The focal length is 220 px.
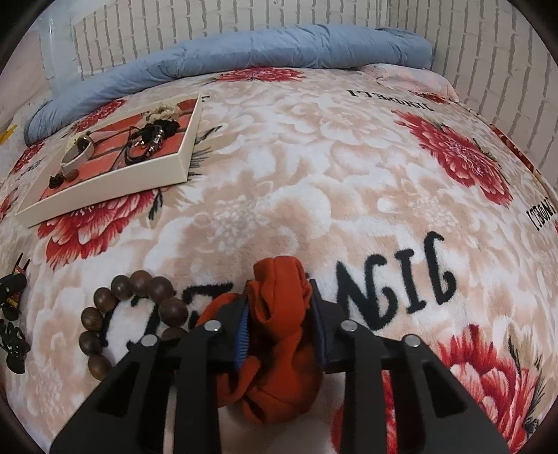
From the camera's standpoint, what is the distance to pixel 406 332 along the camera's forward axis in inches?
4.15

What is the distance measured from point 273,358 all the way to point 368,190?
163 millimetres

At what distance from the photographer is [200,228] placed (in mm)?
166

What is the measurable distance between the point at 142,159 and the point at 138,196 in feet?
0.210

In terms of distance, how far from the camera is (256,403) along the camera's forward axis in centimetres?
7.0

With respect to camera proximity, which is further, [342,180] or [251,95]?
[251,95]

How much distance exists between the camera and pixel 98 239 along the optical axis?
6.11 inches

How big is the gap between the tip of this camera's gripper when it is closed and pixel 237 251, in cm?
4.1

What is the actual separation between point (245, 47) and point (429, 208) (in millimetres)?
748

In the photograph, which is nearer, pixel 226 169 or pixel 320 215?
pixel 320 215

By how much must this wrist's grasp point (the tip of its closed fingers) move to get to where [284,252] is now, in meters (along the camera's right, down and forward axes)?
(0.002, -0.021, 0.014)

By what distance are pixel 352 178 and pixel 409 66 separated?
2.663 feet

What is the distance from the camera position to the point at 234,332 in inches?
2.87

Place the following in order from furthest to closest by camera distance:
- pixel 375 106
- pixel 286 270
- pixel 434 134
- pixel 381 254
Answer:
pixel 375 106
pixel 434 134
pixel 381 254
pixel 286 270

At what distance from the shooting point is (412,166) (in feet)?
0.712

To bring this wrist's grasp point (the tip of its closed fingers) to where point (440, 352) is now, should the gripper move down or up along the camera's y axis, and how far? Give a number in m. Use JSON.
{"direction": "down", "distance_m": 0.043}

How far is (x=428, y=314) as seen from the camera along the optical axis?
11.1cm

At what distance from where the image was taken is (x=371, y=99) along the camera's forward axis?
1.269 ft

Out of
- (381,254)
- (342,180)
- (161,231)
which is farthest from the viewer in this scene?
(342,180)

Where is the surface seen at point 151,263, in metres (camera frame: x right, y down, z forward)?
(-0.100, 0.027, 0.145)

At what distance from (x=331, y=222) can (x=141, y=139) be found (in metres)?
0.282

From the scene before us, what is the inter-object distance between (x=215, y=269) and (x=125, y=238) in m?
0.100

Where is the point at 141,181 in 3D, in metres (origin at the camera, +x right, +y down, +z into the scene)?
(-0.140, -0.048, 0.182)

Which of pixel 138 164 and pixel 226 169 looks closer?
pixel 138 164

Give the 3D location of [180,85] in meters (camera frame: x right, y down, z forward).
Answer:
(-0.304, -0.439, 0.497)

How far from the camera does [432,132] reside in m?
0.311

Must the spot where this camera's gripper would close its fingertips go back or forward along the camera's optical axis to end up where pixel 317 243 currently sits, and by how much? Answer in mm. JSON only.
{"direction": "forward", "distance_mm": 19}
